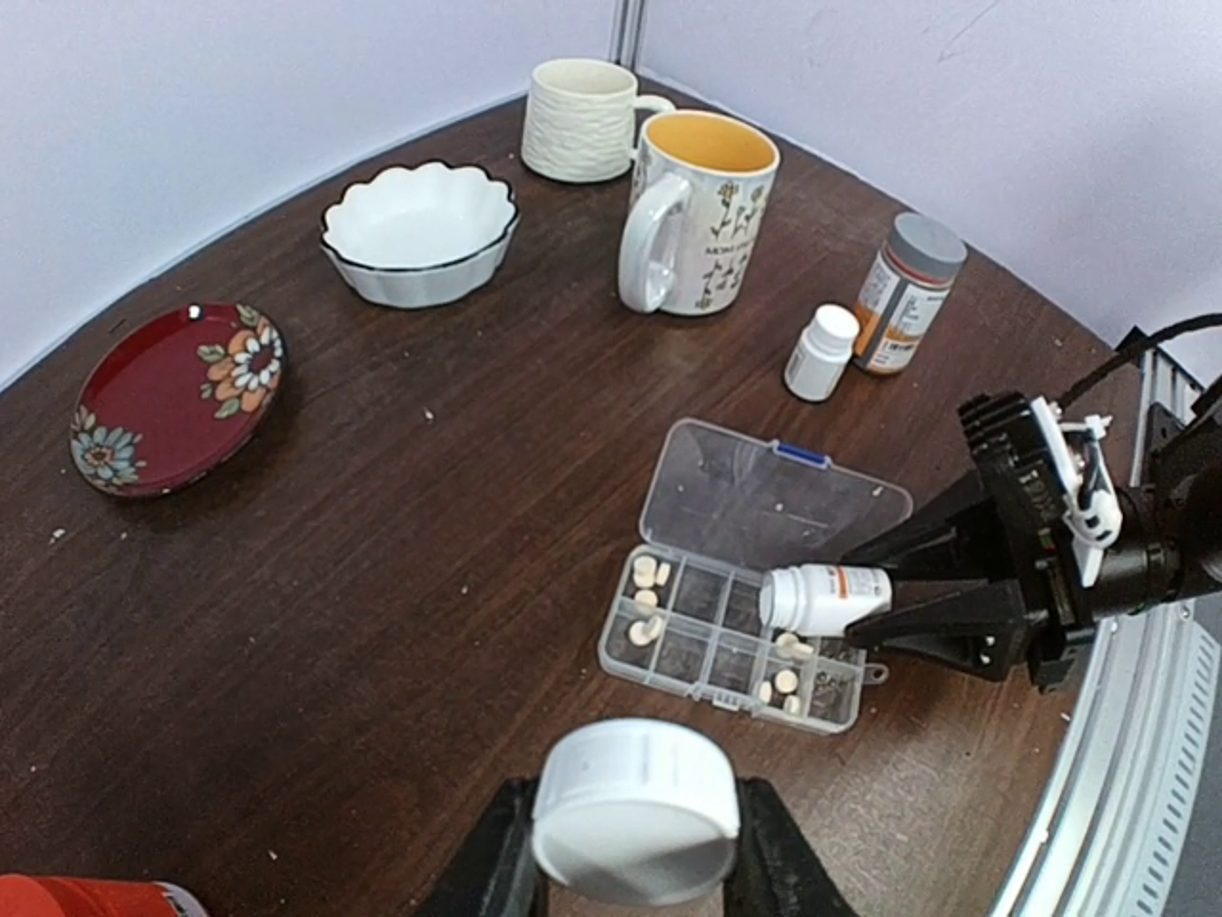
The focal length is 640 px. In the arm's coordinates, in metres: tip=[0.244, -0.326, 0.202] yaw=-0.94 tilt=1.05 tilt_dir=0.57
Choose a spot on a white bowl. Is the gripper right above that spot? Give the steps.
White bowl: pixel (417, 237)
Going straight down, the gripper lands at: (635, 811)
Offset right in the image ≈ -0.146 m
Offset up in the image ≈ 0.387 m
Image right, in the arm's axes = (cos(yaw), sin(yaw)) = (cos(-0.94), sin(-0.94)) = (0.590, -0.808)
Image up, in the arm's axes = (-sin(yaw), cos(yaw)) = (0.808, 0.590)
Move = offset right × image right + offset up × image up = -0.146 × (0.590, -0.808) + 0.387 × (0.808, 0.590) = (0.227, 0.346) m
Target = tip + move = (0.244, -0.326) + (0.227, 0.346) = (0.471, 0.020) m
Length of the move = √(0.227² + 0.346²) = 0.414 m
Lined up (within 0.02 m)? 0.414 ≥ 0.02, so no
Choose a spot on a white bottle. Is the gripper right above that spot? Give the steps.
White bottle: pixel (825, 344)
Going straight down, the gripper lands at: (635, 811)
Offset right in the image ≈ 0.130 m
Offset up in the image ≈ 0.271 m
Image right, in the arm's axes = (cos(yaw), sin(yaw)) = (cos(-0.94), sin(-0.94)) = (0.590, -0.808)
Image up, in the arm's axes = (-sin(yaw), cos(yaw)) = (0.808, 0.590)
Move = offset right × image right + offset up × image up = 0.130 × (0.590, -0.808) + 0.271 × (0.808, 0.590) = (0.296, 0.055) m
Target = tip + move = (0.244, -0.326) + (0.296, 0.055) = (0.540, -0.271) m
Length of the move = √(0.296² + 0.055²) = 0.301 m
Lined up (within 0.02 m)? 0.301 ≥ 0.02, so no
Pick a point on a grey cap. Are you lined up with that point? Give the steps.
Grey cap: pixel (923, 243)
Going straight down, the gripper lands at: (635, 811)
Offset right in the image ≈ 0.184 m
Offset up in the image ≈ 0.310 m
Image right, in the arm's axes = (cos(yaw), sin(yaw)) = (cos(-0.94), sin(-0.94)) = (0.590, -0.808)
Image up, in the arm's axes = (-sin(yaw), cos(yaw)) = (0.808, 0.590)
Move = offset right × image right + offset up × image up = 0.184 × (0.590, -0.808) + 0.310 × (0.808, 0.590) = (0.359, 0.034) m
Target = tip + move = (0.244, -0.326) + (0.359, 0.034) = (0.603, -0.292) m
Length of the move = √(0.359² + 0.034²) = 0.361 m
Lined up (within 0.02 m)? 0.361 ≥ 0.02, so no
